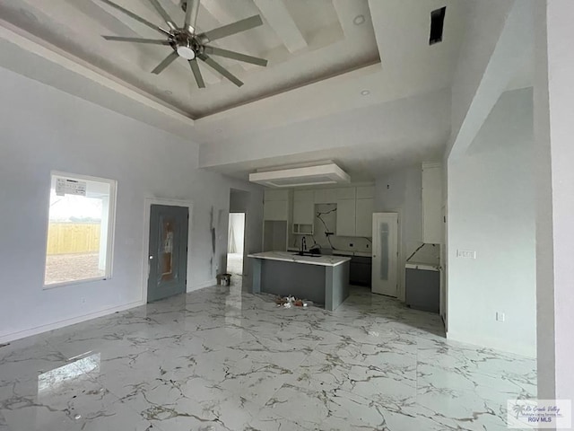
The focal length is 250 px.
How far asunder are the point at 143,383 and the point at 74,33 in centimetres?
366

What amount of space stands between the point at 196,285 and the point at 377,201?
4502mm

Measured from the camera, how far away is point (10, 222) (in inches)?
119

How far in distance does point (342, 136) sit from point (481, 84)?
2170mm

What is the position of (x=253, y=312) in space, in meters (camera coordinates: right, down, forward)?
(-0.57, 1.63, 4.17)

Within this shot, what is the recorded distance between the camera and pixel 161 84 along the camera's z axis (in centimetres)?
361

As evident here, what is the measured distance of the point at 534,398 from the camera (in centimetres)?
216

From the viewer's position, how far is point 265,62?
2.33 meters

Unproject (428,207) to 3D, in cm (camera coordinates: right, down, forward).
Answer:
(242, -13, 424)

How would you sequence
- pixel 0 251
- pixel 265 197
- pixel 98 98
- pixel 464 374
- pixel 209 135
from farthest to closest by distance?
pixel 265 197, pixel 209 135, pixel 98 98, pixel 0 251, pixel 464 374

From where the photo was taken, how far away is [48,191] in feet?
10.9

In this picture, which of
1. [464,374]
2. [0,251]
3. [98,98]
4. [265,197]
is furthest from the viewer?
[265,197]

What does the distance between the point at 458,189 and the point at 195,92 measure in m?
4.03

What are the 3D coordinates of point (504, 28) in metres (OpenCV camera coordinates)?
(1.09, -0.94, 1.24)

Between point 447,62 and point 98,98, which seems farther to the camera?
point 98,98

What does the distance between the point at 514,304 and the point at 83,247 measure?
5.90m

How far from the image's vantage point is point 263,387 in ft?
7.32

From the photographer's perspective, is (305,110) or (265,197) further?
(265,197)

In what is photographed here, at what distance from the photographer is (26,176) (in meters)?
3.13

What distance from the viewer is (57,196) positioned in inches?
136

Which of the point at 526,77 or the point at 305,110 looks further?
the point at 305,110

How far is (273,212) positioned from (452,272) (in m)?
5.09

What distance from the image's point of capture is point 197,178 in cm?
548
